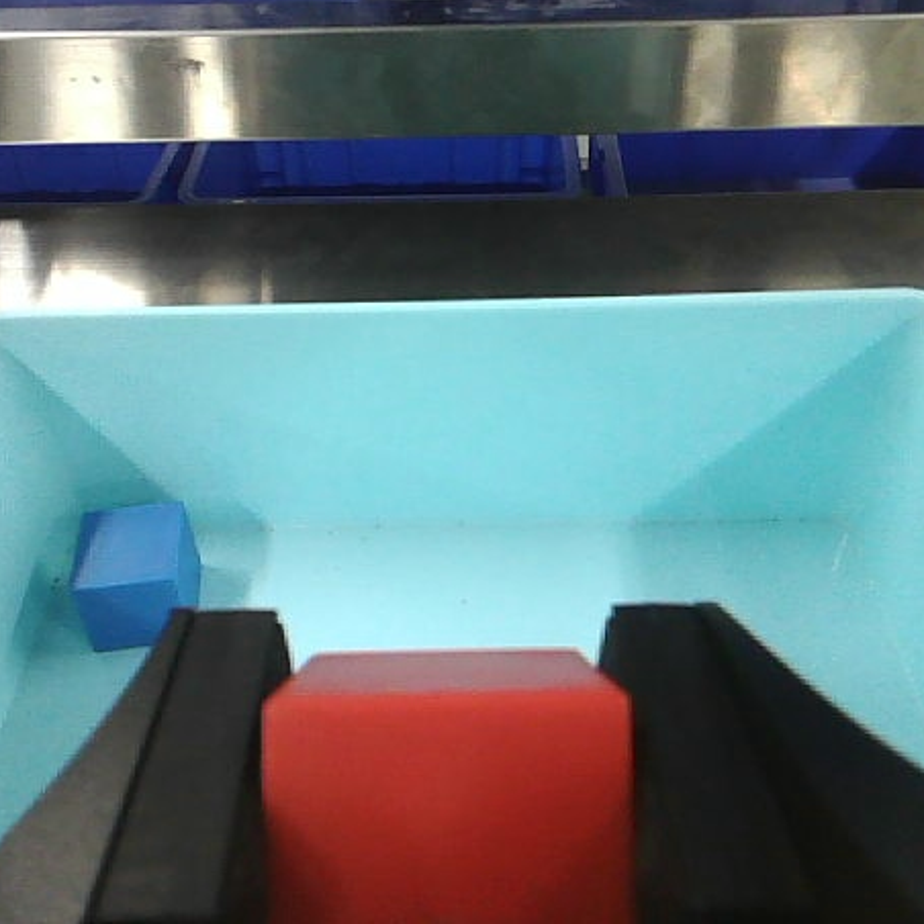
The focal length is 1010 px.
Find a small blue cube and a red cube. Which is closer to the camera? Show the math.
Small blue cube: at (135, 575), depth ≈ 33.0 cm
Red cube: at (450, 790), depth ≈ 8.8 cm
Compare the depths: 8.8 < 33.0
Closer to the camera: red cube
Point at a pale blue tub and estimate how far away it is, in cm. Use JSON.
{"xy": [460, 381], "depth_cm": 34.5}
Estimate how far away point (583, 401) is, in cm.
35.0
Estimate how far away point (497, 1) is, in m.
0.527
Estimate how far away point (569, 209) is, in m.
0.549
